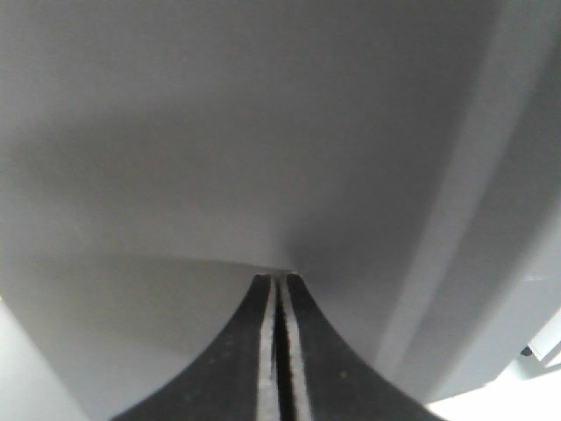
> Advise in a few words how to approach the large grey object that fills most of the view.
Move slowly to avoid bumping it.
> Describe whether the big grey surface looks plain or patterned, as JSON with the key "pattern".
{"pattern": "plain"}
> Is pixel x=195, y=407 nearer the camera than pixel x=58, y=149, or is it the reverse?
pixel x=195, y=407
> Of the two, pixel x=456, y=339 and the point at pixel x=267, y=351, which is closest to the camera?
the point at pixel x=267, y=351
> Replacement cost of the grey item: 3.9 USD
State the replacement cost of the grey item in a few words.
3.9 USD
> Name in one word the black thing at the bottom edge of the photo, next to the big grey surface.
Gripper
> How much farther from the viewer is pixel x=409, y=394 than pixel x=198, y=361 (cm)? Round it.
13 cm
